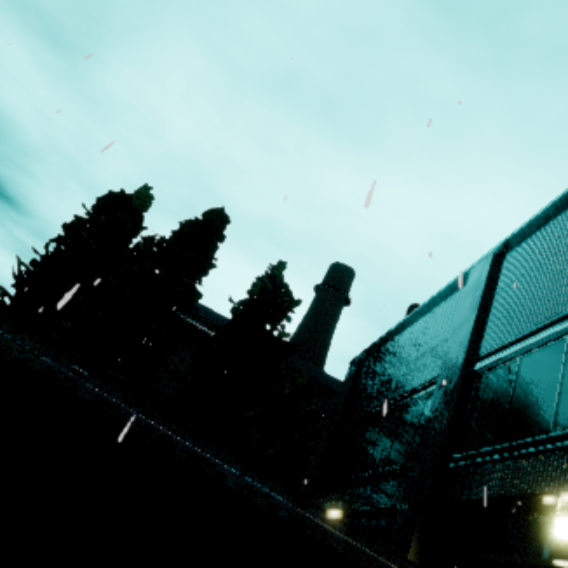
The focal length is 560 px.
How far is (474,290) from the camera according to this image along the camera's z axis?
1158 centimetres

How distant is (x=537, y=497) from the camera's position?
22.0ft

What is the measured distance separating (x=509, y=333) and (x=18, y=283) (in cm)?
2087

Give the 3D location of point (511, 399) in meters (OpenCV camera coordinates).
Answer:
(3.28, 1.62, 9.02)

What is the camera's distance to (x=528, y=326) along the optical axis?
9.26 m

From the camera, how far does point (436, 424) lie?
1036 cm

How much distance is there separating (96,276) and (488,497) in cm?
1801

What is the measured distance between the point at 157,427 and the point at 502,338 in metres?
7.08

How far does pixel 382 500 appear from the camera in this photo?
11.8 m

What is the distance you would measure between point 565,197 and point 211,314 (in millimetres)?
30479

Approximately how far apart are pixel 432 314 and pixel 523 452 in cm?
651

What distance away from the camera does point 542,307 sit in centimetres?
911

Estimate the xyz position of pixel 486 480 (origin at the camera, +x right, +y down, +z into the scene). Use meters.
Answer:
(2.68, 2.57, 8.44)

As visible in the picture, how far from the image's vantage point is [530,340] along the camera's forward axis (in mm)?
8994

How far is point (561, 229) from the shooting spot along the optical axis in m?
9.68

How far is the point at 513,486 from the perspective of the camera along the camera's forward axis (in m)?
7.76

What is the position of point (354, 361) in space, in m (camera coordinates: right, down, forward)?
(2.15, 2.37, 19.13)
